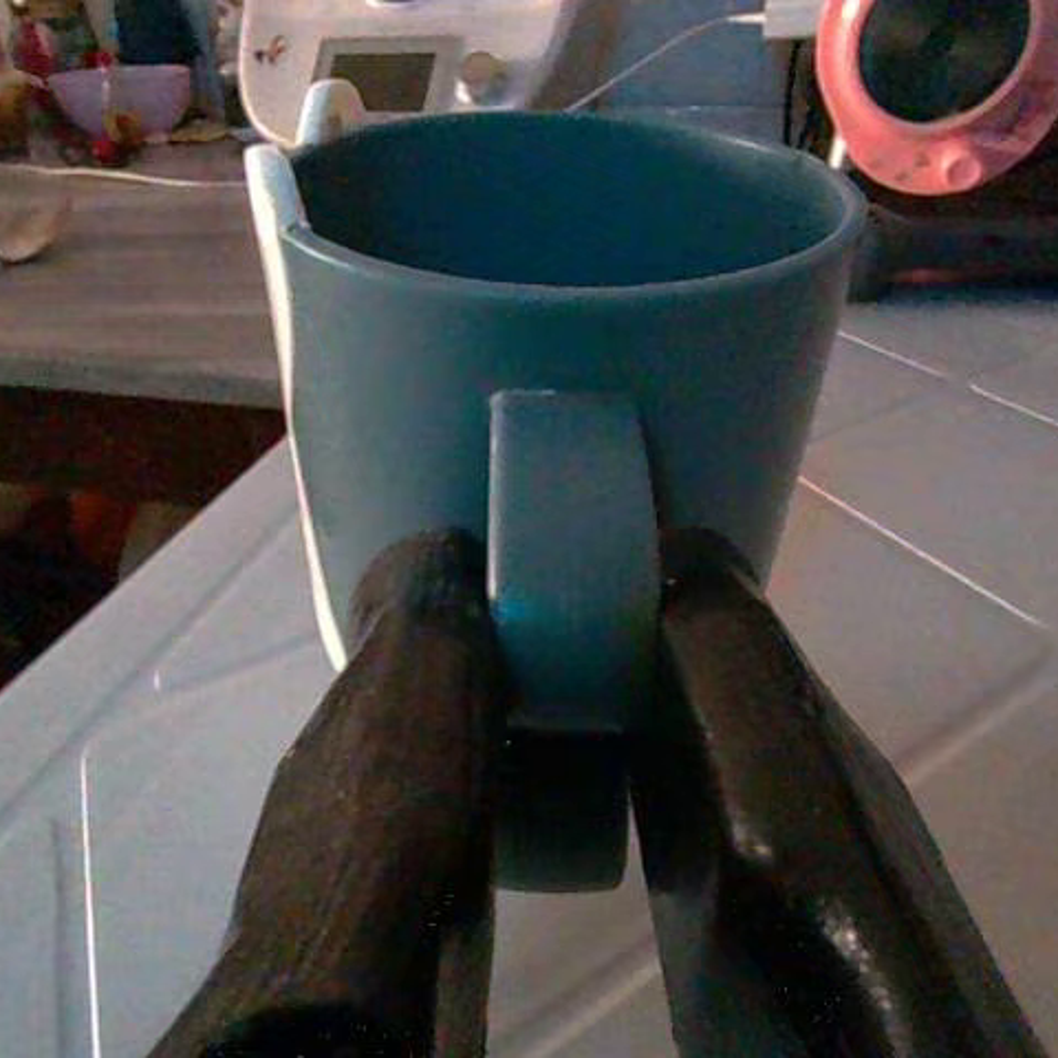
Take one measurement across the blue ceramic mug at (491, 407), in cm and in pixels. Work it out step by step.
Actual size ≈ 6.9 cm
Endpoints: (283, 370), (799, 462)
Apparent size = √((799 − 283)² + (462 − 370)²) = 524 px
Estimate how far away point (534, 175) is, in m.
0.16
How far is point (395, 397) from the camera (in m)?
0.09
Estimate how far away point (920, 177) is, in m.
0.48
